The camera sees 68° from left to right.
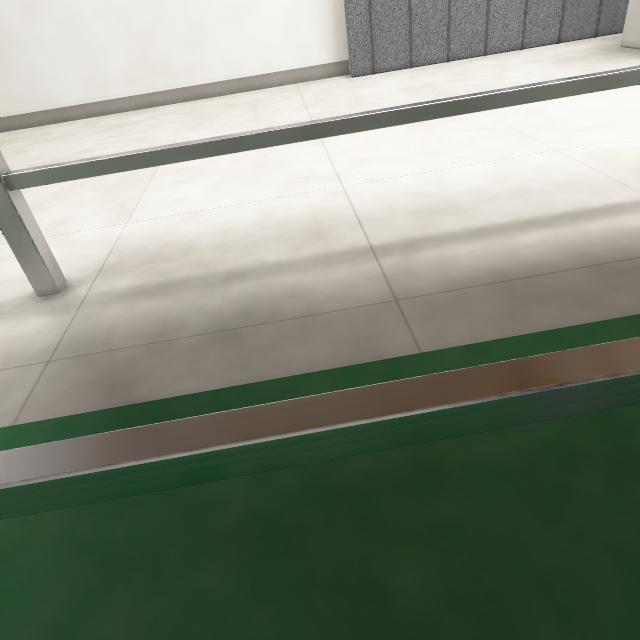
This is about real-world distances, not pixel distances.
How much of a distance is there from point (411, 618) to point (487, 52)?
10.181ft

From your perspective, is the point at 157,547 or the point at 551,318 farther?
the point at 551,318

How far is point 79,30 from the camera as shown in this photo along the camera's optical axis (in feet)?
8.529

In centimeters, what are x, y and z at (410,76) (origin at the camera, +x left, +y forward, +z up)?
(-48.6, 254.9, 130.7)

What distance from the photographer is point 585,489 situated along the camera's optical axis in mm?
479

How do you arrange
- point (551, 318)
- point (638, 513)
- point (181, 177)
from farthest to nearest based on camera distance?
point (181, 177) → point (551, 318) → point (638, 513)

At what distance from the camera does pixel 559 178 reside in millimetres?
1151

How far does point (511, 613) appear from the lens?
1.304 ft

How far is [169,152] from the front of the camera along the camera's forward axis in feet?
2.881

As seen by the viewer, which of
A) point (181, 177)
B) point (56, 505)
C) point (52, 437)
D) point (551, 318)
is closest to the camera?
point (56, 505)

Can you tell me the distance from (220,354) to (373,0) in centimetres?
256.6

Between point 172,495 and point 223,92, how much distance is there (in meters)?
2.816

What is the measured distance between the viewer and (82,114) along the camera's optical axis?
282.6cm

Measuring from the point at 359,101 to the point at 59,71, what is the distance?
178.0 centimetres

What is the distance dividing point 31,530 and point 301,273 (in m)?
0.594

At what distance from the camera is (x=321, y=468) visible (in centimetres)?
54.3

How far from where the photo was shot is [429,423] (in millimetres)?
276

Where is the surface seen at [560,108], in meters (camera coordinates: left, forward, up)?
(-0.837, 1.652, 0.736)

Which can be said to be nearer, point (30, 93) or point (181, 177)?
point (181, 177)

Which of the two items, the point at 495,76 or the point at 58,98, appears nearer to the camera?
the point at 495,76

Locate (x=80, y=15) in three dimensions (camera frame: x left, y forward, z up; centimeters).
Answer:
(129.3, 256.3, 164.4)

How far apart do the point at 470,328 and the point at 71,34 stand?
2928mm

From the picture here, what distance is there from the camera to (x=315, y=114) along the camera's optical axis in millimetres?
2095
